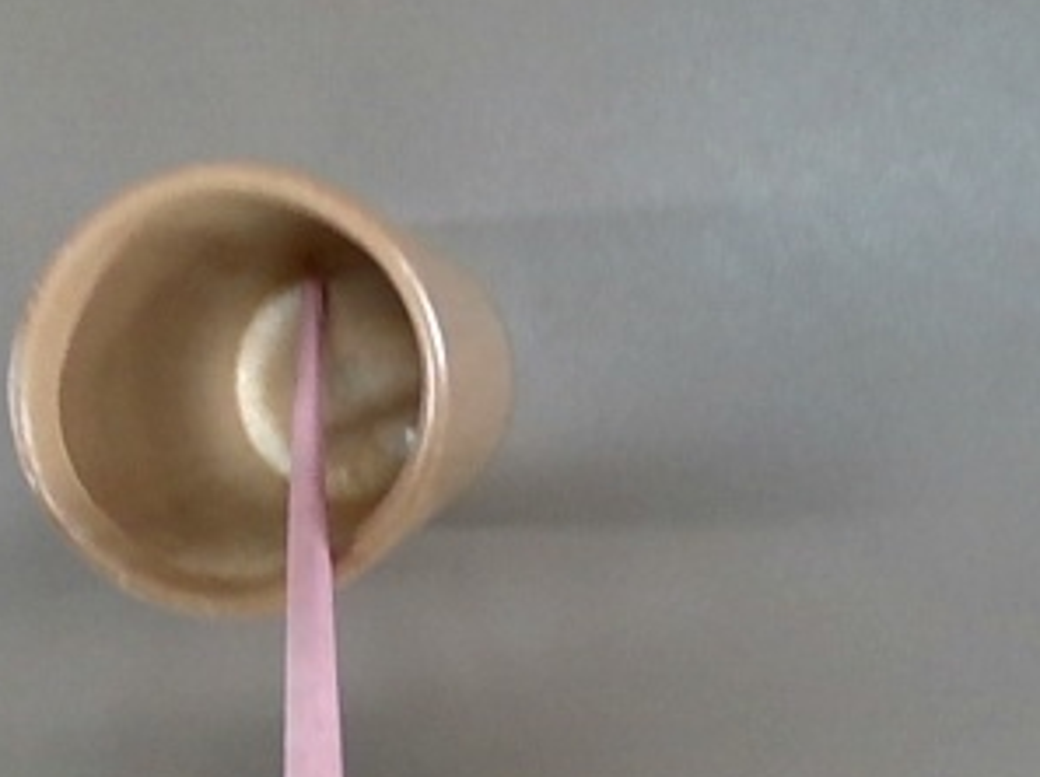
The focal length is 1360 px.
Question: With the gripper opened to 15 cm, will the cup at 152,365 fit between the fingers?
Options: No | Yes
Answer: Yes

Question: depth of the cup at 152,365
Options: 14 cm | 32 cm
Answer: 32 cm

